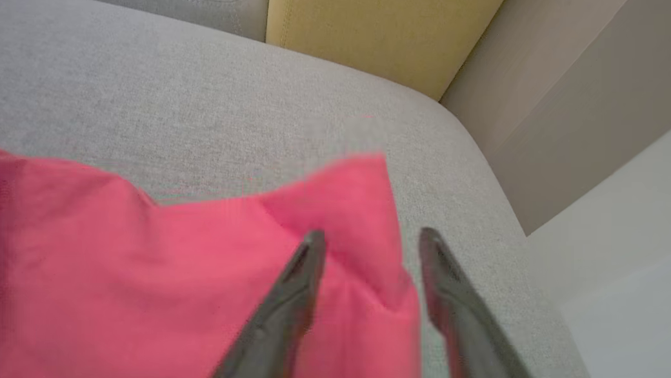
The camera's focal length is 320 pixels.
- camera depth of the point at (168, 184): 8 inches
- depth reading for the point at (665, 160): 15 inches
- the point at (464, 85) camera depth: 20 inches
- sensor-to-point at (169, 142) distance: 9 inches
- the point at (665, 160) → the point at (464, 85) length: 12 inches
